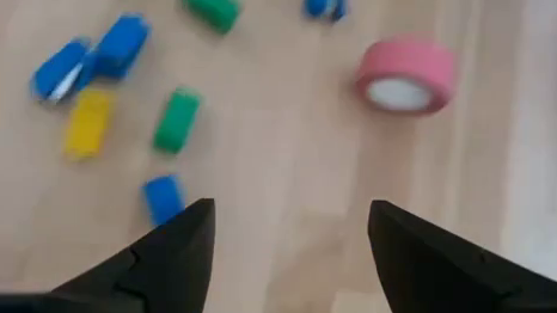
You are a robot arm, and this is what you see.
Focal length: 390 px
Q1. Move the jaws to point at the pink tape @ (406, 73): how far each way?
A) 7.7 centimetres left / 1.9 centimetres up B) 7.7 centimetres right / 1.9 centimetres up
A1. B)

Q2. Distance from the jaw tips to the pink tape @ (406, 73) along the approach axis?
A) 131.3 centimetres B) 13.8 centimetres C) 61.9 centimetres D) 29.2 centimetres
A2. B)

